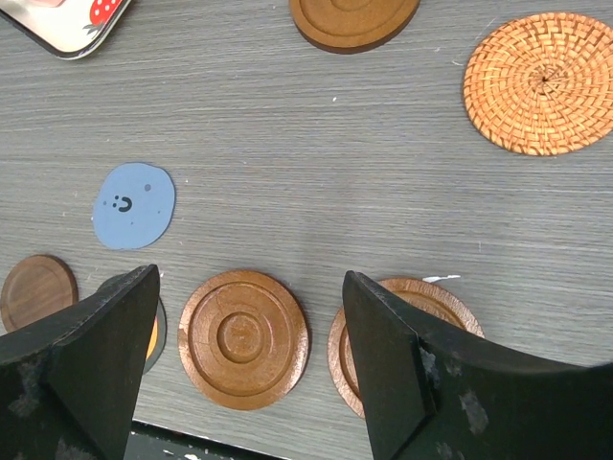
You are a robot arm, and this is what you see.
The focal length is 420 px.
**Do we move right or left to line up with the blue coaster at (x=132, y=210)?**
Left

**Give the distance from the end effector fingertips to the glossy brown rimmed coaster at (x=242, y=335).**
19.6 cm

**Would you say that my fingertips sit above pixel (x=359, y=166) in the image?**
No

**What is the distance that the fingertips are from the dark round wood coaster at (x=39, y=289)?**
32.5 cm

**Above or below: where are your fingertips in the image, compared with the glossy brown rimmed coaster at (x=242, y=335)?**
Above

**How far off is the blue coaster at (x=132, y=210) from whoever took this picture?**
38.4 cm

